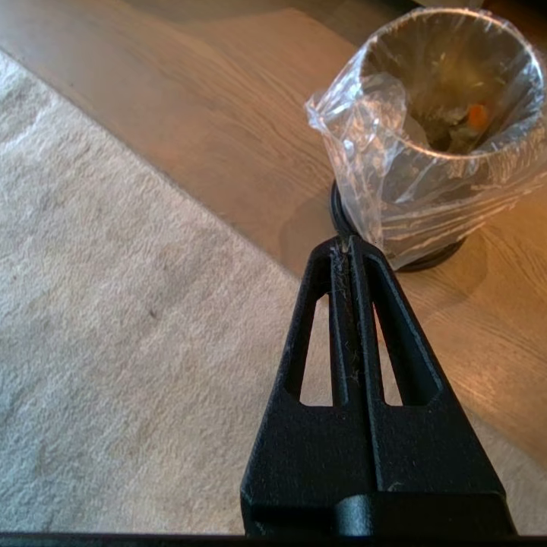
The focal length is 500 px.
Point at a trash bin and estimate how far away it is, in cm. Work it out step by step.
Location: (447, 197)
Endpoints: (341, 197), (536, 50)
Span in the image = √((536 − 341)² + (197 − 50)²) = 244 px
Real span ≈ 26.9 cm
Depth = focal length × real span / span in the image = 500 × 26.9 / 244 = 55.1 cm
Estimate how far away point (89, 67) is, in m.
0.93
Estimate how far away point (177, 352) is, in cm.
74.9
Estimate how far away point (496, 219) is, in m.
0.82
